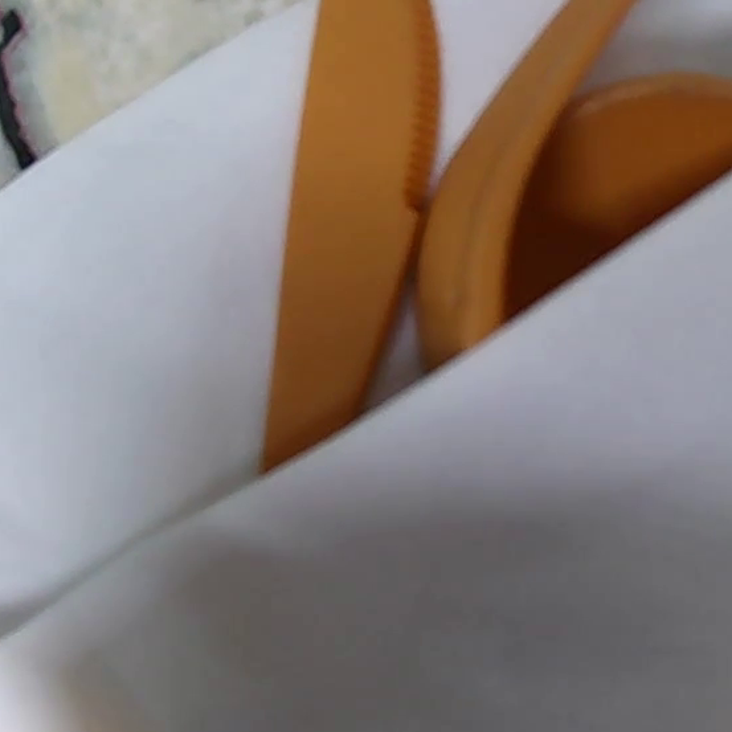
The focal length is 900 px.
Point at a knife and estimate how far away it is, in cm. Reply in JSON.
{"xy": [372, 88], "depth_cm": 8.7}
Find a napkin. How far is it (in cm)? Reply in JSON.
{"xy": [473, 677], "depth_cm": 8.0}
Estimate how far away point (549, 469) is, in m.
0.079
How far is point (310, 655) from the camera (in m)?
0.084
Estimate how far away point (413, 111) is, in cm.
8.7
